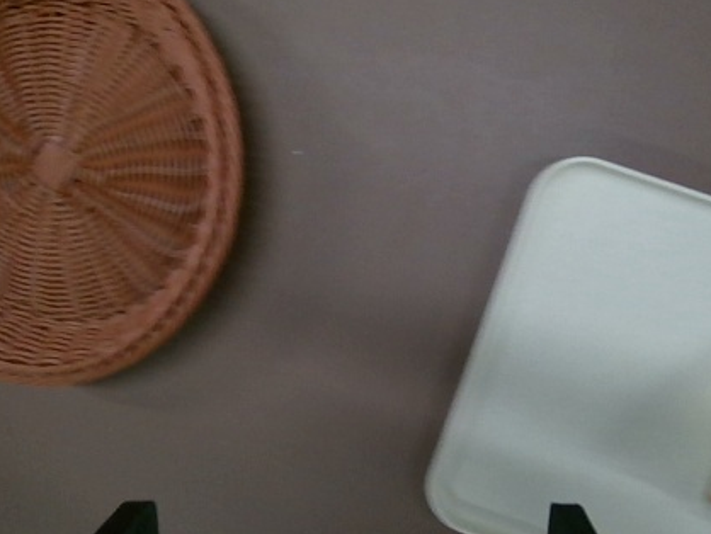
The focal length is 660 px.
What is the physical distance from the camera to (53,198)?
0.478 m

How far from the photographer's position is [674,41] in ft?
1.296

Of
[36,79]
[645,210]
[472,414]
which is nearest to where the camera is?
[645,210]

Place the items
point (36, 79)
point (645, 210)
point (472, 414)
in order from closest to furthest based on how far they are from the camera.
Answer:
1. point (645, 210)
2. point (472, 414)
3. point (36, 79)

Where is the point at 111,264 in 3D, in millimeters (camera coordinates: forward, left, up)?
(475, 169, 1)

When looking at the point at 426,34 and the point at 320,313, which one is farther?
the point at 320,313

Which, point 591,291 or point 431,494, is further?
point 431,494

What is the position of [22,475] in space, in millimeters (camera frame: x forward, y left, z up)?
(524, 257, -162)

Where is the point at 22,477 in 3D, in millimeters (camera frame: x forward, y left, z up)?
(524, 257, -164)

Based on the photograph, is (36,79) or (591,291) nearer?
(591,291)

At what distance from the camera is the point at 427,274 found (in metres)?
0.441

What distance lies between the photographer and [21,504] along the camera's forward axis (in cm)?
52.7

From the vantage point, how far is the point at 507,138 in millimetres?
422

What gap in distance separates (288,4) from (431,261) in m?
0.193

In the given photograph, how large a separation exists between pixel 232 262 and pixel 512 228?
0.194 m

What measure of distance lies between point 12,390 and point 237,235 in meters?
0.220

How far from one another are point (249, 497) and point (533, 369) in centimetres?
22.8

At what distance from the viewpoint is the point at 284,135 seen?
45.3 cm

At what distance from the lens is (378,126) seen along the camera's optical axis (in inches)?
17.30

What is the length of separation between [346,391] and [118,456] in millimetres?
186

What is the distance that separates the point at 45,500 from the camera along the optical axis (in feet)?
1.714

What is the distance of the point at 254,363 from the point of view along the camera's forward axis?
18.63 inches

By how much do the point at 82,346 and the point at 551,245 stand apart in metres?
0.321
